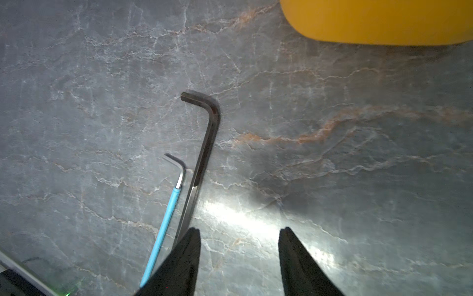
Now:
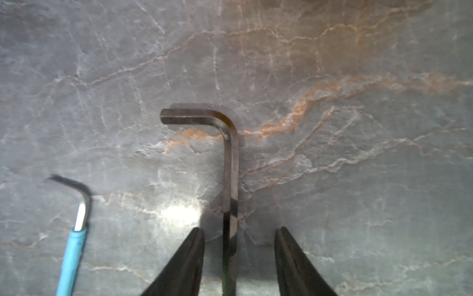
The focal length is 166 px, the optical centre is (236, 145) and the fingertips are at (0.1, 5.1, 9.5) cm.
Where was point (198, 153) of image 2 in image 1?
[254, 150]
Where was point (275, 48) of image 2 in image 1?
[313, 83]
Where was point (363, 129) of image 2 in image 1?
[380, 145]
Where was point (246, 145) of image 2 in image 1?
[287, 148]
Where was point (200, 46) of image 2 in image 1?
[261, 80]
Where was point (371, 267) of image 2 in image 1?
[380, 254]
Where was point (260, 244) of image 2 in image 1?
[291, 219]
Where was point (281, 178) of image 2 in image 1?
[310, 174]
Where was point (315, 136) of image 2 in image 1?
[339, 146]
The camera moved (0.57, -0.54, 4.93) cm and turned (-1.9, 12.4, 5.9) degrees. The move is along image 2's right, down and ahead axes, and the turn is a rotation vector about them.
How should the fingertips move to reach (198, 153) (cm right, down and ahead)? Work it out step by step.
Match in image 1: (254, 150)
Lens distortion: small
With the camera's turn undone = (254, 150) rotated by (1.9, -12.4, -5.9) degrees = (218, 144)
Shift in x = 218 - 198 = 20 px
Pixels from centre = 218 - 236 = -18 px
Depth = (focal length * move right - pixels from centre * move ahead) / shift = (166 * 0.57 - (-18) * 4.93) / 20 = (94.62 - (-88.74)) / 20 = 183.36 / 20 = 9.2 cm
Right of the camera = (x - centre x) * depth / focal length = (198 - 236) * 9.2 / 166 = -2.1 cm
Down from the camera = (y - centre y) * depth / focal length = (153 - 145) * 9.2 / 166 = 0.4 cm
From the fingertips = (right, down, depth) - fingertips = (-2.1, 0.4, 9.2) - (0.1, 5.1, 9.5) = (-2.2, -4.7, -0.3) cm
Would the fingertips close on that exact spot? no
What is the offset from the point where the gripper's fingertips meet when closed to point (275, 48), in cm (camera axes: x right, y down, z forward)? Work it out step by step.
Match in image 1: (313, 83)
Lens distortion: small
With the camera's turn undone = (313, 83) rotated by (1.9, -12.4, -5.9) degrees = (267, 76)
Shift in y = 76 - 48 = 28 px
Pixels from centre = 76 - 145 = -69 px
Depth = (focal length * move down - pixels from centre * move ahead) / shift = (166 * (-0.54) - (-69) * 4.93) / 28 = (-89.64 - (-340.17)) / 28 = 250.53 / 28 = 8.9 cm
Right of the camera ≈ 2.1 cm
Down from the camera ≈ -4.8 cm
From the fingertips = (right, down, depth) - fingertips = (2.1, -4.8, 8.9) - (0.1, 5.1, 9.5) = (2.0, -9.9, -0.6) cm
Would the fingertips close on that exact spot? no
